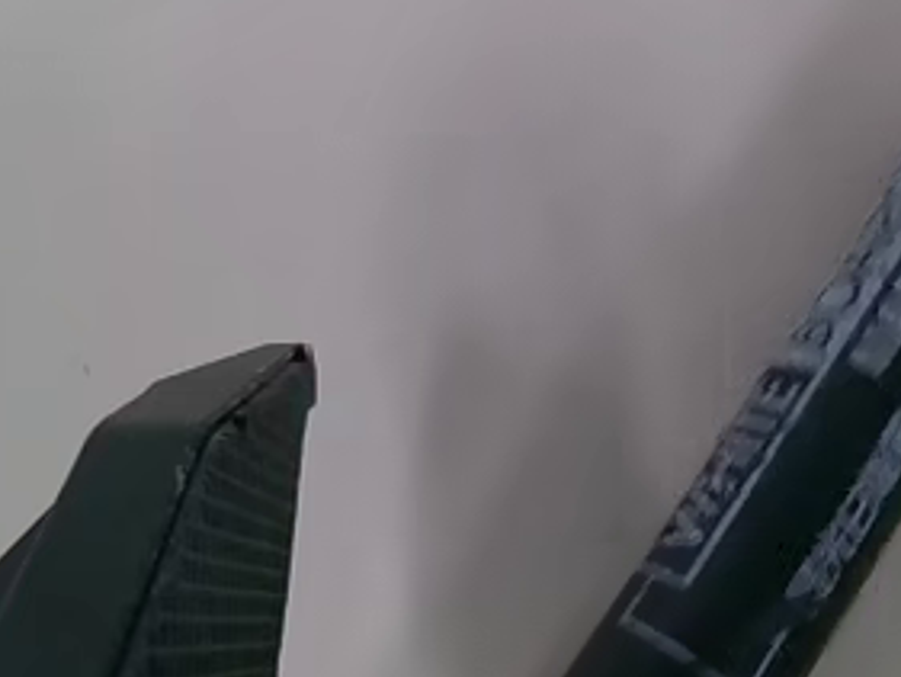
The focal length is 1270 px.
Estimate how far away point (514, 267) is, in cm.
13.7
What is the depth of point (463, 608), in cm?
12.8
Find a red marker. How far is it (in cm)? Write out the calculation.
Location: (822, 495)
Edges: (670, 510), (839, 621)
Size in pixels = √((839 - 670)² + (621 - 510)²) = 202 px
Real size ≈ 1.8 cm
Distance = focal length · real size / size in pixels = 1270 · 1.8 / 202 = 11.3 cm
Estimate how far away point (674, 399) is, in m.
0.14
